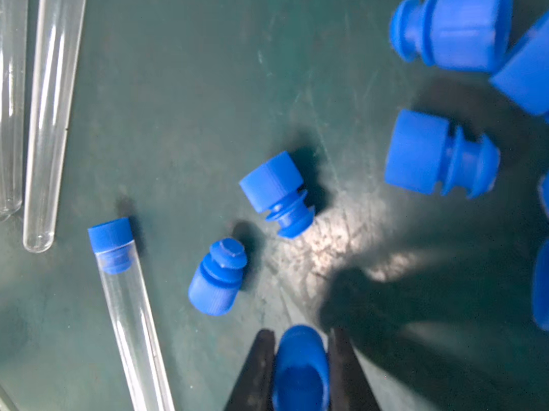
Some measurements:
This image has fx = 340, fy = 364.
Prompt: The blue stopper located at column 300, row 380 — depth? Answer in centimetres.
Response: roughly 8.0 centimetres

